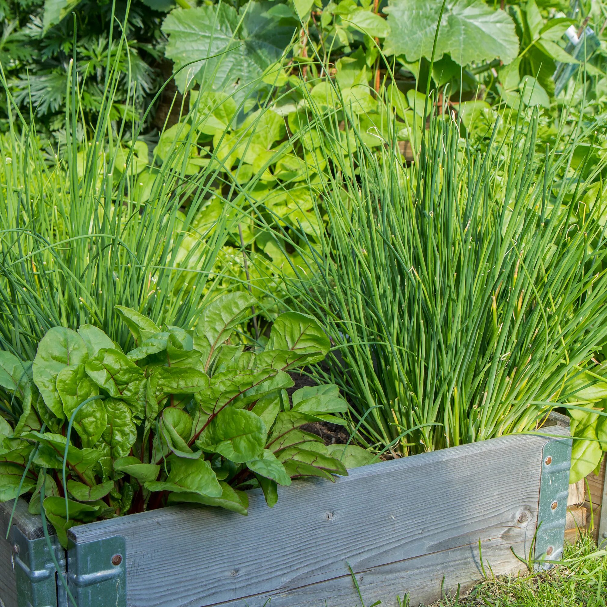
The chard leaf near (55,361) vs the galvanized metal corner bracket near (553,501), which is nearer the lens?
The closer one is the chard leaf.

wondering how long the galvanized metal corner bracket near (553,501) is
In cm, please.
Estimated 19.5 cm.

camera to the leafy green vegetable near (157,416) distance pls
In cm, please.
The depth is 128.2 cm.

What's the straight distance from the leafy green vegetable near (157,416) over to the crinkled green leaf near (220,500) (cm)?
About 14.0 cm, straight-line.

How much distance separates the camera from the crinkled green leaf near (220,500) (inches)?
Its depth is about 47.6 in.

